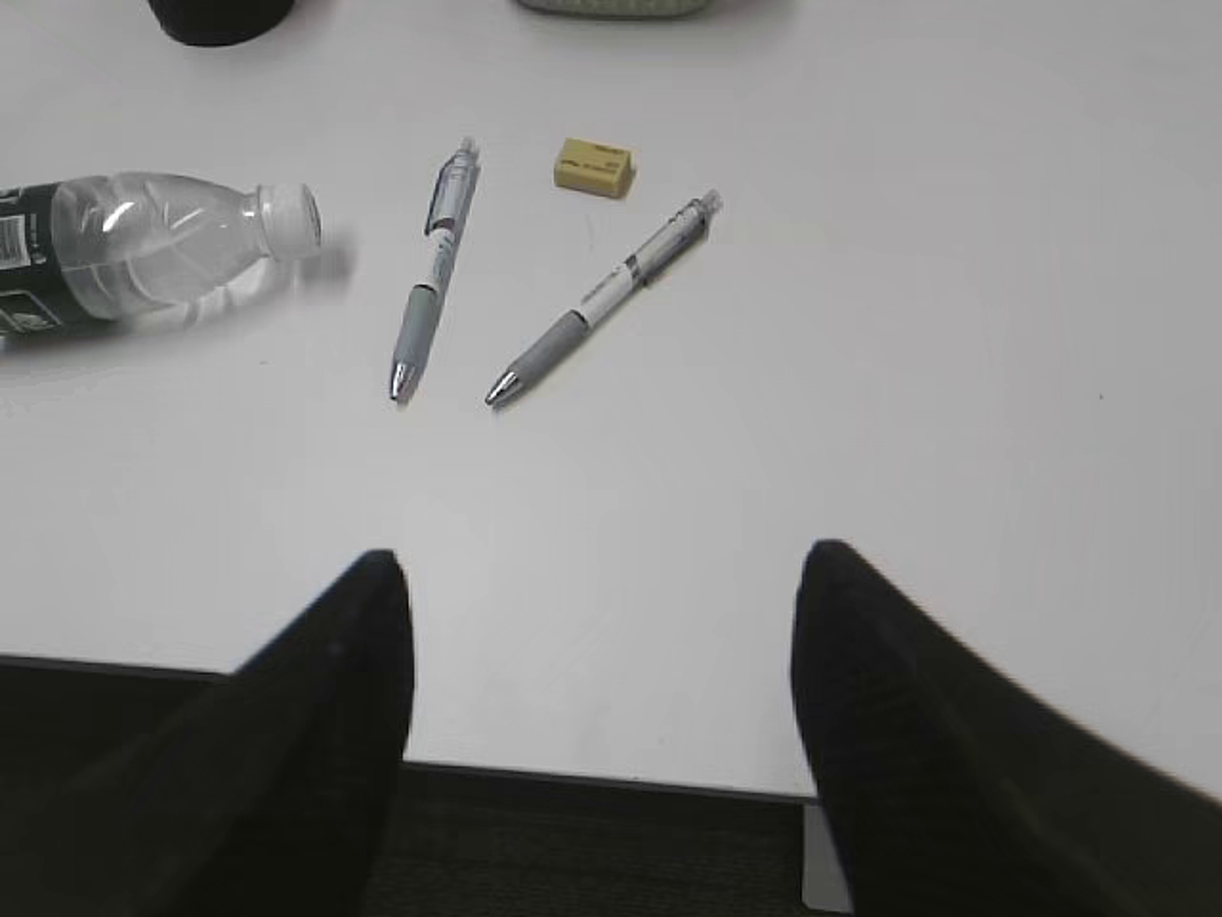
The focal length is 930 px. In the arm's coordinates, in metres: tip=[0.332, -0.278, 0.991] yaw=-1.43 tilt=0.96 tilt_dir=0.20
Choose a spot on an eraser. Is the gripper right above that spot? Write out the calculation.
Eraser: at (587, 167)
Spot straight below the gripper: (652, 833)
Offset right in the image ≈ -0.019 m
Offset up in the image ≈ 0.282 m
Image right, in the arm's axes = (cos(yaw), sin(yaw)) = (cos(-1.43), sin(-1.43)) = (0.140, -0.990)
Image up, in the arm's axes = (-sin(yaw), cos(yaw)) = (0.990, 0.140)
Move = offset right × image right + offset up × image up = -0.019 × (0.140, -0.990) + 0.282 × (0.990, 0.140) = (0.277, 0.058) m
Goal = tip + move = (0.332, -0.278) + (0.277, 0.058) = (0.609, -0.220) m
Length of the move = √(0.277² + 0.058²) = 0.283 m
Lined up (within 0.02 m)? 0.283 ≥ 0.02, so no
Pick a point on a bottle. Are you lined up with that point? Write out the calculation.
Bottle: at (128, 243)
Spot straight below the gripper: (652, 833)
Offset right in the image ≈ -0.199 m
Offset up in the image ≈ 0.216 m
Image right, in the arm's axes = (cos(yaw), sin(yaw)) = (cos(-1.43), sin(-1.43)) = (0.140, -0.990)
Image up, in the arm's axes = (-sin(yaw), cos(yaw)) = (0.990, 0.140)
Move = offset right × image right + offset up × image up = -0.199 × (0.140, -0.990) + 0.216 × (0.990, 0.140) = (0.186, 0.227) m
Goal = tip + move = (0.332, -0.278) + (0.186, 0.227) = (0.518, -0.051) m
Length of the move = √(0.186² + 0.227²) = 0.293 m
Lined up (within 0.02 m)? 0.293 ≥ 0.02, so no
